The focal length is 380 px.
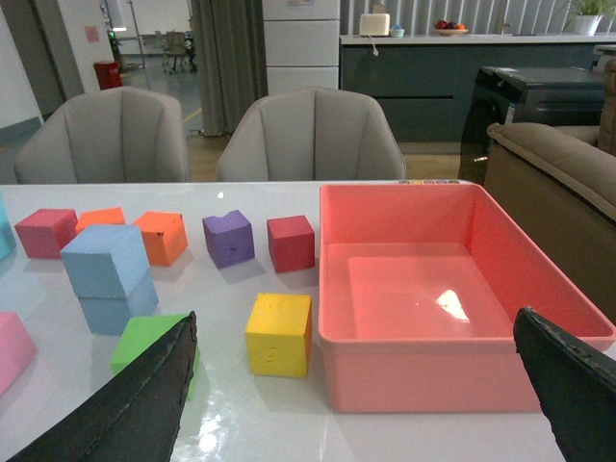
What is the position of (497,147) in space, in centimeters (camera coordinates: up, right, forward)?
(40.0, 85.7, 173.1)

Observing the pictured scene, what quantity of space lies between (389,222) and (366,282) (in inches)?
4.83

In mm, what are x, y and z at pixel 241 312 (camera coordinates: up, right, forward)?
(-101, -89, 504)

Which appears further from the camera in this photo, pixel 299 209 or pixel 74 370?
pixel 299 209

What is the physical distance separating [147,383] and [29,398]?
43.1 cm

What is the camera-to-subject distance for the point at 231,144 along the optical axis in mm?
991

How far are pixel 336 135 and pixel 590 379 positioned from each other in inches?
40.42

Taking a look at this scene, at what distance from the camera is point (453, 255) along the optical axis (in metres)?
0.607

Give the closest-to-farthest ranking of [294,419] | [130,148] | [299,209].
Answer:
[294,419] → [299,209] → [130,148]

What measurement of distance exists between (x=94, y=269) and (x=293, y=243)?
0.256m

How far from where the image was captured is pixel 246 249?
597 mm

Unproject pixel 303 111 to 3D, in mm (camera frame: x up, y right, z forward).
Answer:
(344, -13, 1057)

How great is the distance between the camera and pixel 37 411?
1.245 ft

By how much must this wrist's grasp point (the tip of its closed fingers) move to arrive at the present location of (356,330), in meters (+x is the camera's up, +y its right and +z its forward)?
(-0.094, 0.051, 0.369)

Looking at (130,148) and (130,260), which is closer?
(130,260)

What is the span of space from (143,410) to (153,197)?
32.80 inches

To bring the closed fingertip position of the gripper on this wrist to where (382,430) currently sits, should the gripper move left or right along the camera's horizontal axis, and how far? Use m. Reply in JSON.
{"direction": "right", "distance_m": 0.062}

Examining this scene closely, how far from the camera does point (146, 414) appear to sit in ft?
0.246

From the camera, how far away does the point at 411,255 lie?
0.610 metres

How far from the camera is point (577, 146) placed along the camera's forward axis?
1312 millimetres

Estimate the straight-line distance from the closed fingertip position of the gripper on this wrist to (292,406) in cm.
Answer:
31.8

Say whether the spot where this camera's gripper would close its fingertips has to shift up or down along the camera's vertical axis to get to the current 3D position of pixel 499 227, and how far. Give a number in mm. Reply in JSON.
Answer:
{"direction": "up", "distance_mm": 33}

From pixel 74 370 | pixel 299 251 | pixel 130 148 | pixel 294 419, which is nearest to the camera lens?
pixel 294 419

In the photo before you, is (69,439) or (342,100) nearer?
(69,439)

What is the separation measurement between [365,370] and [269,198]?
54.5 centimetres

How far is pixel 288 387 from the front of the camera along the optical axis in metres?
0.400

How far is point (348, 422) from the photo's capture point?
36.6cm
